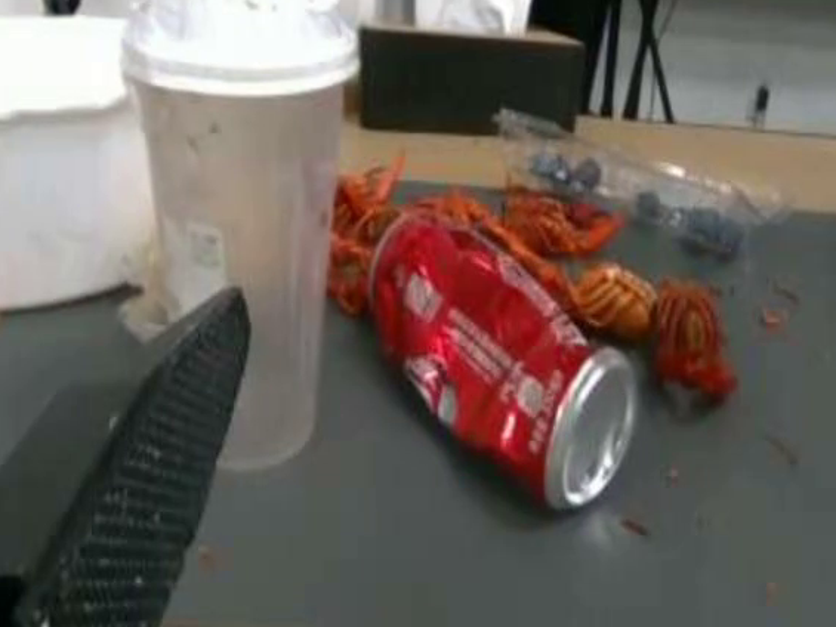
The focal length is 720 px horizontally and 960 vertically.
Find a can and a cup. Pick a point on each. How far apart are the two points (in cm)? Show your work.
Can: pixel (499, 361), depth ≈ 30.1 cm
Cup: pixel (238, 62), depth ≈ 24.0 cm
Difference across the image ≈ 12.2 cm
Depth difference = 30.1 - 24.0 = 6.1 cm
Distance = sqrt(difference across the image^2 + depth difference^2) = sqrt(12.2^2 + 6.1^2) = 13.6 cm
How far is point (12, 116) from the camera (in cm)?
34.5
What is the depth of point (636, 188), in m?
0.532
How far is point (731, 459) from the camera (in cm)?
33.1
